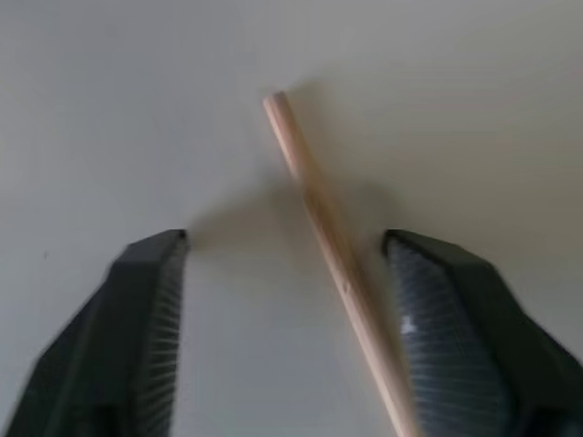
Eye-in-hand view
The distance from the camera to pixel <425, 191> is 0.11 m.
The estimated distance from pixel <385, 256> to pixel <351, 159> is 0.02 m.
The range from the camera to pixel <156, 180> is 0.11 m.
